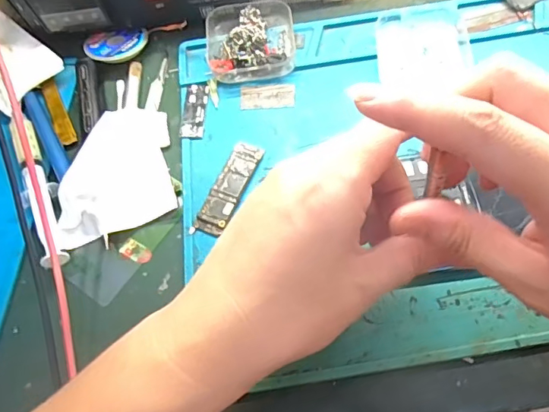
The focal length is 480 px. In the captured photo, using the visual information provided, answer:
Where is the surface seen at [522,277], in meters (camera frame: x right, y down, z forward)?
(0.093, 0.027, 0.173)

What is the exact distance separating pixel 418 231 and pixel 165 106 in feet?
0.71

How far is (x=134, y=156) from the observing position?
325 mm

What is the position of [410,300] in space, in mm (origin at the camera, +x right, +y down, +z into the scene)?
(77, 53, 264)

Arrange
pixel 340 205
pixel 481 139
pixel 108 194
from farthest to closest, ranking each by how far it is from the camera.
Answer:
pixel 108 194 → pixel 340 205 → pixel 481 139

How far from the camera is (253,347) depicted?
18.7 centimetres

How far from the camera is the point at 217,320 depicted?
0.618 feet

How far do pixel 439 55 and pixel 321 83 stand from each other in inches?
3.25

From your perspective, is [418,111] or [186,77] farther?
[186,77]

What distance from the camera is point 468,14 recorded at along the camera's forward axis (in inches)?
13.22

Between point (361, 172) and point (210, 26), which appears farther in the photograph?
point (210, 26)

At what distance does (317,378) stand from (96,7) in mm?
283

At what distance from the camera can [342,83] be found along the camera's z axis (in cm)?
32.0

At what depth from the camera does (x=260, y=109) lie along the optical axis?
1.084 feet

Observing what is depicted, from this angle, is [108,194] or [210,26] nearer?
[108,194]

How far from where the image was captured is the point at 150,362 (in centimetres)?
19.0

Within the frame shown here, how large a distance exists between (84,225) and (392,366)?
0.659 feet

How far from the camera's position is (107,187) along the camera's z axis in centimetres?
30.9

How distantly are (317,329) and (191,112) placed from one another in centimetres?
19.5

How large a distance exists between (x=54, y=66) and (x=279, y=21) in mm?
169

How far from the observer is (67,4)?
335mm

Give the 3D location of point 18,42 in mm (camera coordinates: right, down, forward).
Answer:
(-186, -120, 363)

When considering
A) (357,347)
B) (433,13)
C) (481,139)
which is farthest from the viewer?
(433,13)
